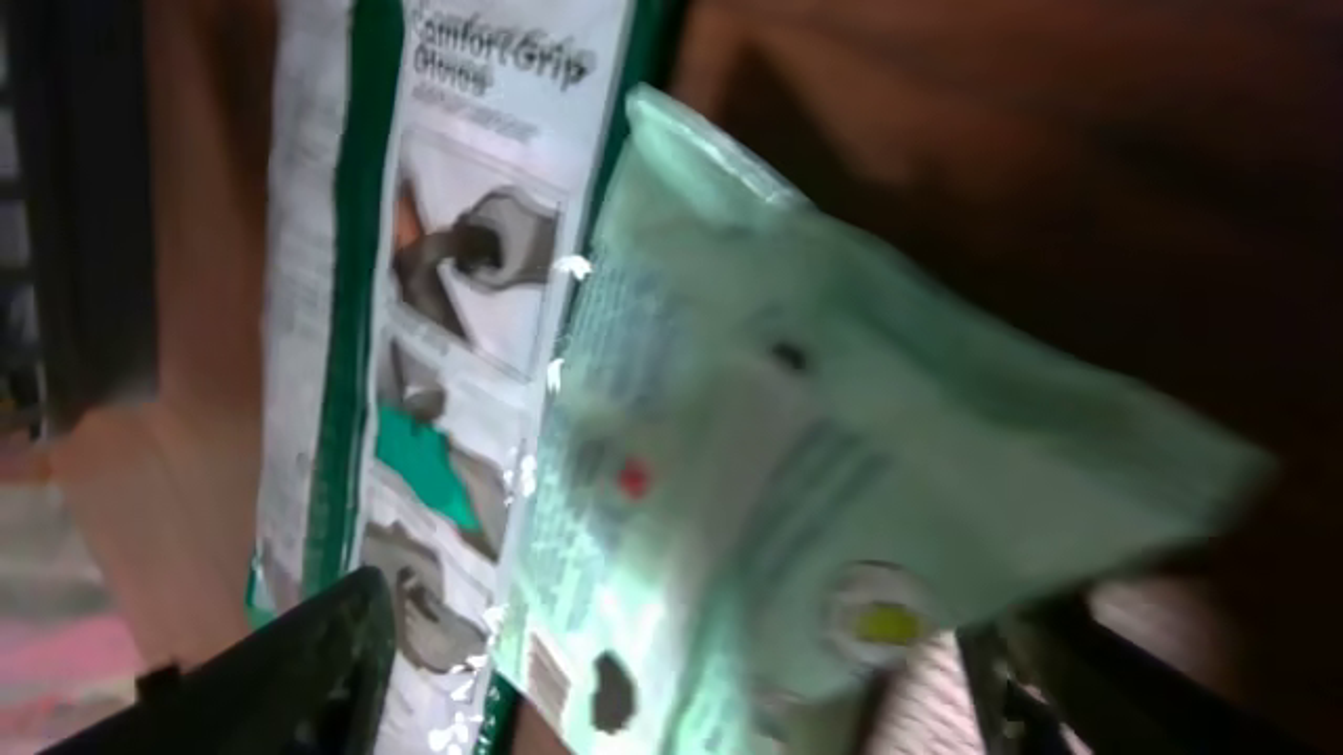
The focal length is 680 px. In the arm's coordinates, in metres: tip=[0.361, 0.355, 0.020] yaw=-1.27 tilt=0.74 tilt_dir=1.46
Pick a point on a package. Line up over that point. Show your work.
Package: at (842, 470)
Where the gripper would land: (670, 620)
Error right in the image ≈ 0.025 m
Error up in the image ≈ 0.027 m
Image right, in the arm's axes = (cos(yaw), sin(yaw)) = (cos(-1.27), sin(-1.27)) = (0.296, -0.955)
Image up, in the arm's axes = (-sin(yaw), cos(yaw)) = (0.955, 0.296)
Move = error right × image right + error up × image up = 0.025 × (0.296, -0.955) + 0.027 × (0.955, 0.296) = (0.033, -0.016) m
Goal = tip + move = (0.361, 0.355) + (0.033, -0.016) = (0.394, 0.339) m
Distance to move = √(0.033² + (-0.016)²) = 0.037 m
Lined up already (within 0.02 m)? 0.037 ≥ 0.02, so no
